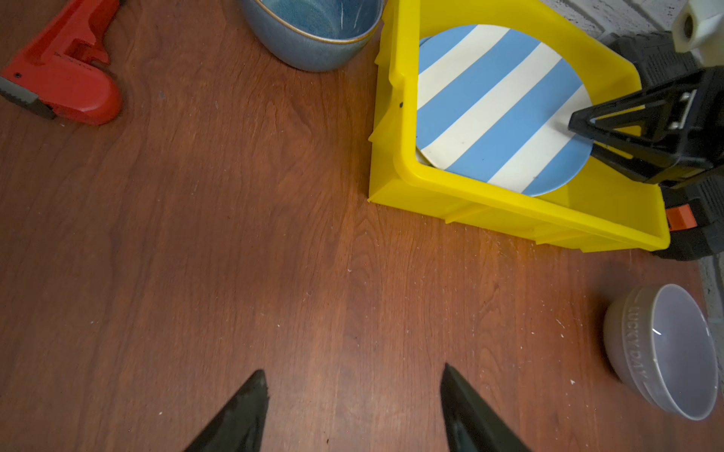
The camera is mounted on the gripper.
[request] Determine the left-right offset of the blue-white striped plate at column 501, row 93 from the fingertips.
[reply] right: 181 millimetres
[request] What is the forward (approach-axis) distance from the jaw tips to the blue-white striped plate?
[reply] roughly 283 millimetres
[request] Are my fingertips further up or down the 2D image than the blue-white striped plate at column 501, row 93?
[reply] down
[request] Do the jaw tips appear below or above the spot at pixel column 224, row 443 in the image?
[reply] above
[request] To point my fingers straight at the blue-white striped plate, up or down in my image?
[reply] up
